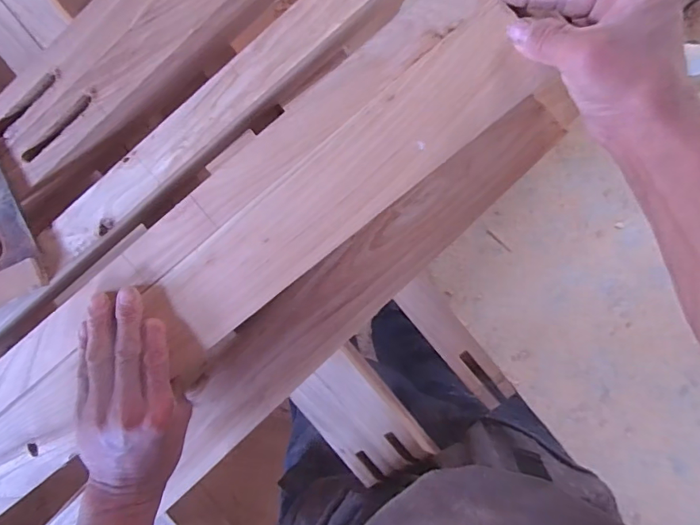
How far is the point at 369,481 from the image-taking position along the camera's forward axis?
0.504 metres

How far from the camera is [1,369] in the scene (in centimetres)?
38.0

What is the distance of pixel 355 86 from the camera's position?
0.350 meters

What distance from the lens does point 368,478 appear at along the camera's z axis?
1.654 ft

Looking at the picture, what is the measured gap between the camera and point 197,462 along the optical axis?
446mm

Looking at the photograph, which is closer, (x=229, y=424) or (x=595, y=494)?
(x=229, y=424)

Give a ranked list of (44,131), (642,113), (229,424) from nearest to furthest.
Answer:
(642,113) < (44,131) < (229,424)

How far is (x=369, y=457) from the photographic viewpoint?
50.0 cm

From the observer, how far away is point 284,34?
0.335 metres

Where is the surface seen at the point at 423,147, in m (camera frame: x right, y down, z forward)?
(0.053, -0.088, 0.353)

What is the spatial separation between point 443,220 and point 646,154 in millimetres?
150

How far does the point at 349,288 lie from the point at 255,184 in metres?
0.133

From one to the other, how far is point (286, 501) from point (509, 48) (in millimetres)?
566

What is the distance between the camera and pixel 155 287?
0.376 m

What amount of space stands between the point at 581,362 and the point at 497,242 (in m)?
0.427

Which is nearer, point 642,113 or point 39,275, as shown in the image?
point 642,113

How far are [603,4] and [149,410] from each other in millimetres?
433

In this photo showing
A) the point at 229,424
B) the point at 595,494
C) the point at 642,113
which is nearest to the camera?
the point at 642,113

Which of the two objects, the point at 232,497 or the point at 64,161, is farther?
the point at 232,497

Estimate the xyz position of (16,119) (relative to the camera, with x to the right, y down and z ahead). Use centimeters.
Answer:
(-28.1, -12.0, 33.9)

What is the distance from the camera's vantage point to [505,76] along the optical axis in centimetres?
34.7

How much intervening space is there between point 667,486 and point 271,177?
1678 mm

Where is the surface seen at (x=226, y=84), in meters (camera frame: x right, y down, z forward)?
(-0.099, -0.141, 0.342)
